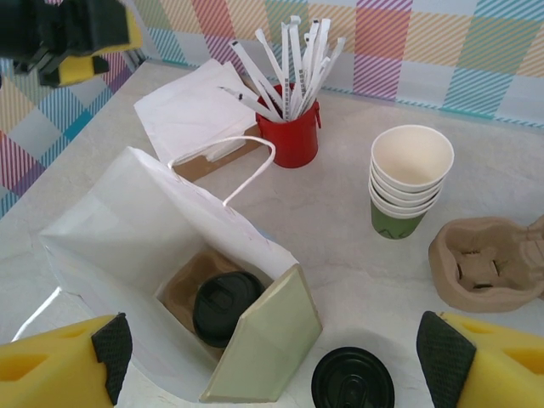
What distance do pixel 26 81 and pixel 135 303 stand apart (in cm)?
61.7

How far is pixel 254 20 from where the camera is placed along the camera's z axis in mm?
663

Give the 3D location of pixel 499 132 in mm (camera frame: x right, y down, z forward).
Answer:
(399, -126, 571)

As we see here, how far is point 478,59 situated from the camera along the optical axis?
1.757 ft

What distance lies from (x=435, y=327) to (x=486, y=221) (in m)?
0.396

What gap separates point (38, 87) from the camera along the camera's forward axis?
725mm

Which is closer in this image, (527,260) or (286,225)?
(527,260)

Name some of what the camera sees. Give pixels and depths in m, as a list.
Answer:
- spare cardboard carrier (484, 263): 0.419 m
- loose black lid (353, 382): 0.384 m
- brown carrier (181, 285): 0.494 m
- white paper bag (110, 221): 0.341 m

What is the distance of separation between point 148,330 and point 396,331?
315 mm

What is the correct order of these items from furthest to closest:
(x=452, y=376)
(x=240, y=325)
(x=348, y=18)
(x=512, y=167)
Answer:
(x=348, y=18) > (x=512, y=167) > (x=240, y=325) > (x=452, y=376)

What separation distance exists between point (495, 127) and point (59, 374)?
69.4cm

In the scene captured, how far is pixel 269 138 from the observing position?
562 millimetres

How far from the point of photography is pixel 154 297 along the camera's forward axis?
47.5 centimetres

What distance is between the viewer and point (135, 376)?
471mm

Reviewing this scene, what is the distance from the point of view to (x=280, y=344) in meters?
0.310

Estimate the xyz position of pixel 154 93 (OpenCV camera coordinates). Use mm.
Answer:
(-237, -231, 691)

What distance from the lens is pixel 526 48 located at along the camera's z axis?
49.4 centimetres

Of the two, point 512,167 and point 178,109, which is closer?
point 512,167
